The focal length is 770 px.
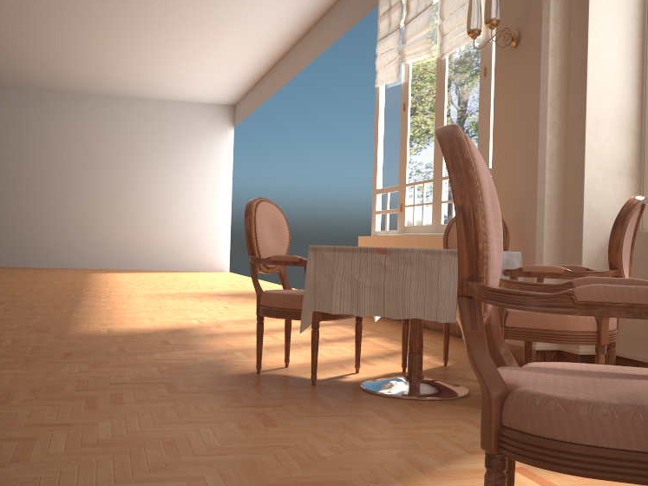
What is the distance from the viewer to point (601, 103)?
423 centimetres

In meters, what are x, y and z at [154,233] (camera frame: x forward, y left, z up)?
(17.85, 3.95, 0.21)

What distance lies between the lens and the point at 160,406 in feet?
10.2

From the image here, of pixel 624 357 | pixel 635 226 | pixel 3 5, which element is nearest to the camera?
pixel 635 226

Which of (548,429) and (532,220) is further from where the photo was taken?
(532,220)

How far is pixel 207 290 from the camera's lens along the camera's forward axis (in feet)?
35.9

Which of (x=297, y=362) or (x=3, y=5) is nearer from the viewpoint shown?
(x=297, y=362)

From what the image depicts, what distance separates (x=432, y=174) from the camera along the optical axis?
6983mm

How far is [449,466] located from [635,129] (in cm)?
264

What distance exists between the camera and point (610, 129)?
4.24 m

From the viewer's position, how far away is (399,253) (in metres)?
3.34

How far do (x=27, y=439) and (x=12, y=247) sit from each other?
15638mm

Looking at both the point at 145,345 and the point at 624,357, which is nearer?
the point at 624,357

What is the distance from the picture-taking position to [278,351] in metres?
4.90

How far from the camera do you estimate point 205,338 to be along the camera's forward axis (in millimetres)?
5378

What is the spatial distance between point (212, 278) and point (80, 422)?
476 inches

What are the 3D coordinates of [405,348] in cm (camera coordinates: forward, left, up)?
(422, -44, -57)

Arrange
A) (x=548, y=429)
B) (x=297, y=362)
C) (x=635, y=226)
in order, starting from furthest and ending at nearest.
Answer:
1. (x=297, y=362)
2. (x=635, y=226)
3. (x=548, y=429)

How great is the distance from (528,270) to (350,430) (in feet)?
3.33

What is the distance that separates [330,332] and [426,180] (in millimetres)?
1863

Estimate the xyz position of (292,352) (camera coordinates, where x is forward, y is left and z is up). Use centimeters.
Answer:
(484, 20, -69)

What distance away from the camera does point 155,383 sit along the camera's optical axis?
3631 mm

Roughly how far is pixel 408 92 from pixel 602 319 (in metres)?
4.77
